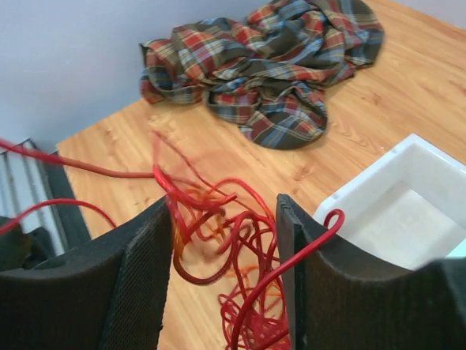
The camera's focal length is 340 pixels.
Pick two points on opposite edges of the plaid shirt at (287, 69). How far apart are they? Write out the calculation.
Real span ≈ 35.1 cm
Opposite edges: (192, 103), (382, 36)
Span in pixels = √((382 - 192)² + (103 - 36)²) = 201 px
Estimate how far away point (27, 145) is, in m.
0.60
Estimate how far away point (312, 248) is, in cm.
8.6
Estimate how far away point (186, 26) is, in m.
0.56
